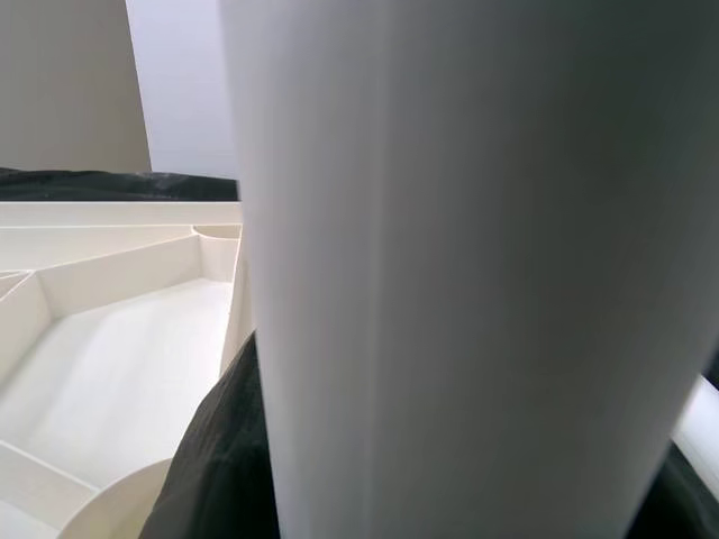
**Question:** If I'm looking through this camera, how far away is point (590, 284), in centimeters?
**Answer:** 4.8 cm.

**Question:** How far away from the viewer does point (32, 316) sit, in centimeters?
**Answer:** 34.7 cm.

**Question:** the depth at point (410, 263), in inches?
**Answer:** 1.9 in.

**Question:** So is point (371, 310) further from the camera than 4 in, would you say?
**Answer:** No.

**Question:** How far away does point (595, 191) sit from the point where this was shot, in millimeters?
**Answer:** 45 mm.

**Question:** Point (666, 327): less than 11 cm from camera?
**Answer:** Yes.

